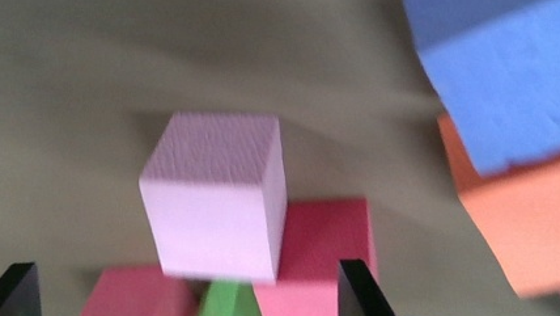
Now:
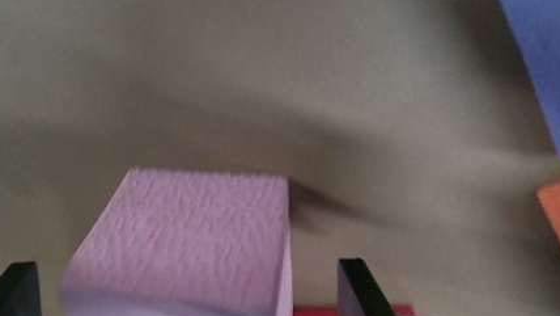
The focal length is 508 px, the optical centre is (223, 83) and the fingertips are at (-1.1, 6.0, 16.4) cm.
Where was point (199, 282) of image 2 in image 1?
[221, 177]
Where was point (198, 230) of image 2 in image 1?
[220, 149]
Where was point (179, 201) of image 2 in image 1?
[208, 132]
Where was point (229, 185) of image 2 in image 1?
[240, 122]
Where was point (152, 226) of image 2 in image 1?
[191, 147]
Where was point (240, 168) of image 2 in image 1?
[245, 111]
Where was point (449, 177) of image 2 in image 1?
[381, 110]
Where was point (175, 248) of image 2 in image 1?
[206, 159]
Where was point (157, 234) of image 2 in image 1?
[195, 151]
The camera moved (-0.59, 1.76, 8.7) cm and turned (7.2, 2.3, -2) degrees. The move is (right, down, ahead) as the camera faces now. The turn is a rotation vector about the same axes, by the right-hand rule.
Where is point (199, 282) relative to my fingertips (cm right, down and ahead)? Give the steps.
Match in image 1: (221, 177)
Lens distortion: small
Without the rotation = (221, 177) rotated by (-7.2, -2.3, 2) degrees = (196, 245)
Parallax in y = 245 − 282 = -37 px
Pixels from centre = 245 − 83 = 162 px
Depth = (focal length × move down − pixels from centre × move ahead) / parallax = (508 × 1.76 − 162 × 8.7) / (-37) = (894.08 − 1409.4) / (-37) = -515.32 / (-37) = 13.9 cm
Right of the camera = (x − centre x) × depth / focal length = (199 − 223) × 13.9 / 508 = -0.7 cm
Down from the camera = (y − centre y) × depth / focal length = (282 − 83) × 13.9 / 508 = 5.4 cm
Offset = (right, down, depth) − fingertips = (-0.7, 5.4, 13.9) − (-1.1, 6.0, 16.4) = (0.4, -0.6, -2.5) cm
Between the fingers? yes
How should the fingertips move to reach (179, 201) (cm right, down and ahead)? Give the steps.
Match in image 1: (208, 132)
Lens distortion: small
Without the rotation = (208, 132) rotated by (-7.2, -2.3, 2) degrees = (184, 197)
Parallax in x = 184 − 179 = 5 px, too small to triangulate
Depth by eye ≈ 16.6 cm
Right of the camera = (x − centre x) × depth / focal length = (179 − 223) × 16.6 / 508 = -1.4 cm
Down from the camera = (y − centre y) × depth / focal length = (201 − 83) × 16.6 / 508 = 3.9 cm
Offset = (right, down, depth) − fingertips = (-1.4, 3.9, 16.6) − (-1.1, 6.0, 16.4) = (-0.3, -2.1, 0.2) cm
Between the fingers? no
